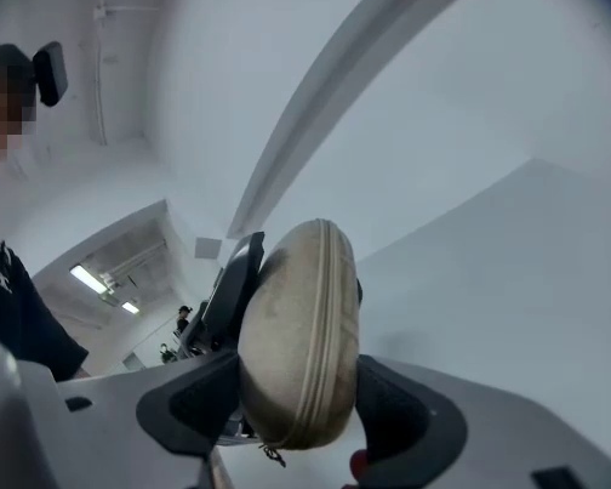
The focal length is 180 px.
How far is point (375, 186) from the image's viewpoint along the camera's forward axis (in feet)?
2.549

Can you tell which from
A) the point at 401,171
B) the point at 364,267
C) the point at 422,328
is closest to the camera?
the point at 422,328

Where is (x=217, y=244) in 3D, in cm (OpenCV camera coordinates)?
(-72.8, -1.0, 143.1)

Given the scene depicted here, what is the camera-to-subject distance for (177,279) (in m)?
3.851

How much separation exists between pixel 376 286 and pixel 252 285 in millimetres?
602

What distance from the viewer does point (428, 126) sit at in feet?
1.822

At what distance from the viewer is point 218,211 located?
1.275 metres

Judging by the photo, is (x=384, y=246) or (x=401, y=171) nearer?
(x=401, y=171)

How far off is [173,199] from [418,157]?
1.679 metres

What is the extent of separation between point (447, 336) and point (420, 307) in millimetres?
122

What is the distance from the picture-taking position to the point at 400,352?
310 mm

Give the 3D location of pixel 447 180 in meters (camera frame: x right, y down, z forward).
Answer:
(0.542, -0.256, 0.600)

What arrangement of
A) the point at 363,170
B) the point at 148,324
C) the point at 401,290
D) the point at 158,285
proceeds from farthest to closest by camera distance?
1. the point at 158,285
2. the point at 148,324
3. the point at 363,170
4. the point at 401,290

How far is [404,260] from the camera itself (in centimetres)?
62.6

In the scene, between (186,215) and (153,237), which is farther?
(153,237)

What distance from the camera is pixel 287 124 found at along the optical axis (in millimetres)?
767

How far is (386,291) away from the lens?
54.6cm

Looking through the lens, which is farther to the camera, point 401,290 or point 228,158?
point 228,158

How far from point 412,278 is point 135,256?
3832mm

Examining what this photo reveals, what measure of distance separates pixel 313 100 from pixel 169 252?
3637 mm

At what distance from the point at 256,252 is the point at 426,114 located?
79.8 cm

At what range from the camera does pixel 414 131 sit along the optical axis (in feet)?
1.941

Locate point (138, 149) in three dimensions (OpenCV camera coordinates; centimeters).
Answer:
(-164.8, -101.4, 136.0)
